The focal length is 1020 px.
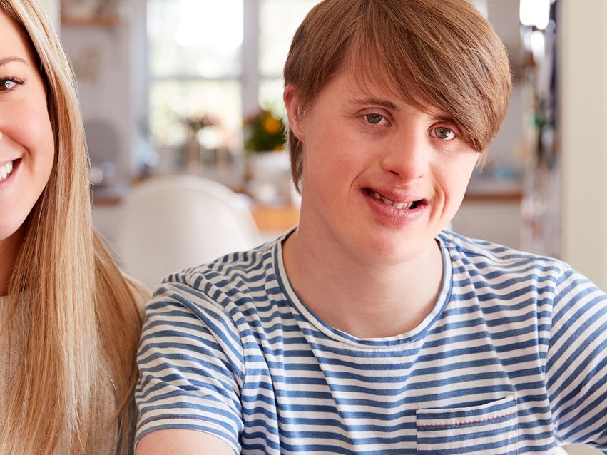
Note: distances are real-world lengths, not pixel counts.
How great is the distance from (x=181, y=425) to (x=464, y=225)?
17.7 ft

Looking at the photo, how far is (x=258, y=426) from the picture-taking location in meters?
1.11

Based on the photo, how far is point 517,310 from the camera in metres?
1.15

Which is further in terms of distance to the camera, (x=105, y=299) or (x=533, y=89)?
(x=533, y=89)

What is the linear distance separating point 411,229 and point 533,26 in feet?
11.2

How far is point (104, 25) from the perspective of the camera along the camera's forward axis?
7077 mm

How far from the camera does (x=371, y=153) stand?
1.10 meters

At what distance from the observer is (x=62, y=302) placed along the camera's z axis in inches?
45.1

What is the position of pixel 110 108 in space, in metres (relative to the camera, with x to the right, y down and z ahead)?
(-1.36, -0.84, 7.16)

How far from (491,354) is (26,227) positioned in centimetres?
56

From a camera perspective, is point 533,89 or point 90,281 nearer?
point 90,281

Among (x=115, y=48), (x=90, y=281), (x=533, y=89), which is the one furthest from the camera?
(x=115, y=48)

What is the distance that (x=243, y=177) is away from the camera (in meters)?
6.74

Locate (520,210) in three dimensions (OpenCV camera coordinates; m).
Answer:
(1.42, -0.11, 6.91)

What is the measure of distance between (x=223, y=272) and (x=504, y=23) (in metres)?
6.46

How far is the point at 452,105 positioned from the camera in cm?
107

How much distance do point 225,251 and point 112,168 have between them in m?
4.41

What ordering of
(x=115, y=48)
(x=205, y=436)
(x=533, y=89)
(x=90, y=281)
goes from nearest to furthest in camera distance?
1. (x=205, y=436)
2. (x=90, y=281)
3. (x=533, y=89)
4. (x=115, y=48)

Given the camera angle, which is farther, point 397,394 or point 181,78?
point 181,78

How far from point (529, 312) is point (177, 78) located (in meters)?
6.37

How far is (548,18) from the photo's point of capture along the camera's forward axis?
389 centimetres

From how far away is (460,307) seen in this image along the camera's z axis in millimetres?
1162

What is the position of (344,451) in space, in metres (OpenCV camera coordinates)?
(0.04, 0.24, 1.11)
